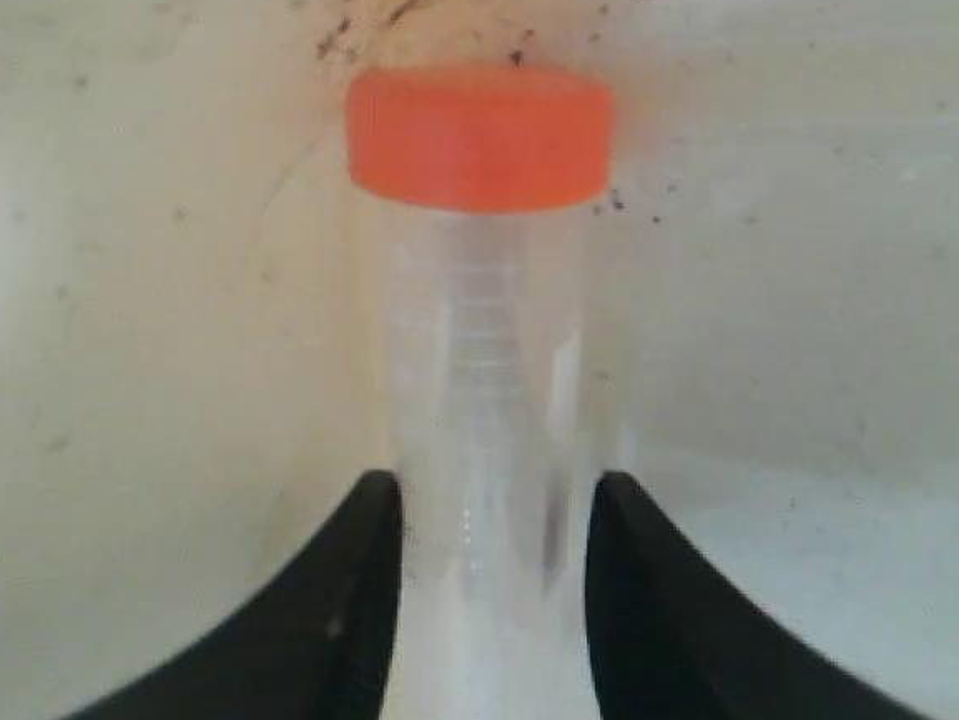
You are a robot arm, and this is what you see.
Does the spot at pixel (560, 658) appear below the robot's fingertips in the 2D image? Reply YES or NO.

YES

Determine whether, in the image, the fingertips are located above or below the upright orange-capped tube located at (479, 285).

below

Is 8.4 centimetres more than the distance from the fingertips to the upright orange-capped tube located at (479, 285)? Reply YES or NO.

YES

